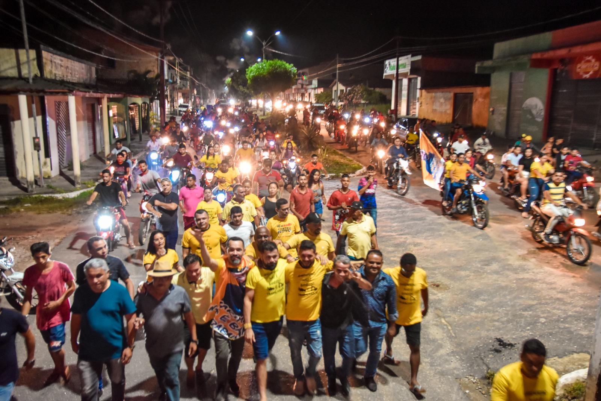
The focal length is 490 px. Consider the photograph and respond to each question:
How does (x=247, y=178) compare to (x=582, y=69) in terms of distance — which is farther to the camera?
(x=582, y=69)

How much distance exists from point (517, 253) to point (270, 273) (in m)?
6.34

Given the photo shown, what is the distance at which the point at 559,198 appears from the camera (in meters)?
9.42

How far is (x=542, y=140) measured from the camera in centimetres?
2148

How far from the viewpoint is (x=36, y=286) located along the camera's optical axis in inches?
199

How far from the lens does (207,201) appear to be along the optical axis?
8297mm

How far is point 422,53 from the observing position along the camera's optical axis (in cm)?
4931

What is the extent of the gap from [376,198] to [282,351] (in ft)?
29.5

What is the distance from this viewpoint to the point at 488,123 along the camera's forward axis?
2595 cm

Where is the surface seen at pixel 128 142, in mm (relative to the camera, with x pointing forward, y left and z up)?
(29375, 10410, 3508)

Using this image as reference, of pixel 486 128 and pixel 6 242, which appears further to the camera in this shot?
pixel 486 128

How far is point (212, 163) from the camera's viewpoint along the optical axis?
12.7m

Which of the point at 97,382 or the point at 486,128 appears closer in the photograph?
the point at 97,382

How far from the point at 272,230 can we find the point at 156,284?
2.60 m

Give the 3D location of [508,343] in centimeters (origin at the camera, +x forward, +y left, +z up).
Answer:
(607, -260, -178)

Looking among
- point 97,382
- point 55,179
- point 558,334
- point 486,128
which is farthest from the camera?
point 486,128

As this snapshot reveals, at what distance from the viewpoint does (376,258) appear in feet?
16.2

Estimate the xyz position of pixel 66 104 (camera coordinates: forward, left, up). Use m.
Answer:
(20.45, 9.84, 4.05)

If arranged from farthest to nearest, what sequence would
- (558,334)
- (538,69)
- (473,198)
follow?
(538,69), (473,198), (558,334)

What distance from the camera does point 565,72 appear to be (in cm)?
2008

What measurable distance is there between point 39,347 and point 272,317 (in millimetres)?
3238

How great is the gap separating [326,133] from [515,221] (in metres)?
22.5

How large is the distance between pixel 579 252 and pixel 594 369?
5.08 metres
